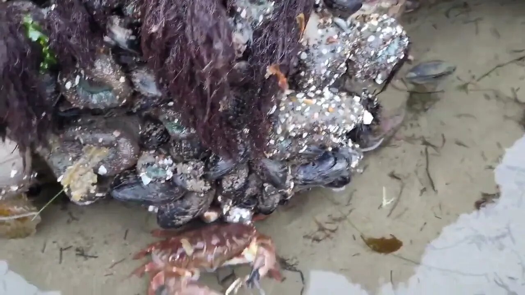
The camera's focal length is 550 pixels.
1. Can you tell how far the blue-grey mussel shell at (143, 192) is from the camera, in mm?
489 millimetres
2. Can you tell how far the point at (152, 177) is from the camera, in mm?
479 millimetres
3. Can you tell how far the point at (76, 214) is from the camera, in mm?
548 millimetres
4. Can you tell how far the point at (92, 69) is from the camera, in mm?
398 millimetres
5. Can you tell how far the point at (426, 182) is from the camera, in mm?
560 millimetres
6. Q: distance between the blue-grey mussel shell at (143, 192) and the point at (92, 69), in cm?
13.4 centimetres
